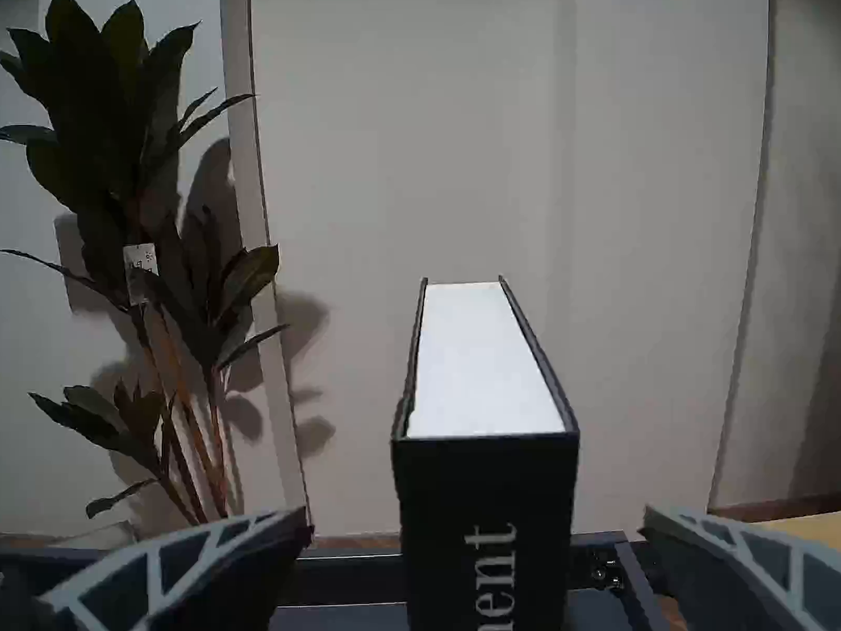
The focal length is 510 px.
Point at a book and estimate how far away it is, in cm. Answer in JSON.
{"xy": [482, 428], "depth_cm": 10.6}
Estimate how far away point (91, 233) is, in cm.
91.3
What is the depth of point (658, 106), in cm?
115.7
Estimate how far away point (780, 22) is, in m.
1.275
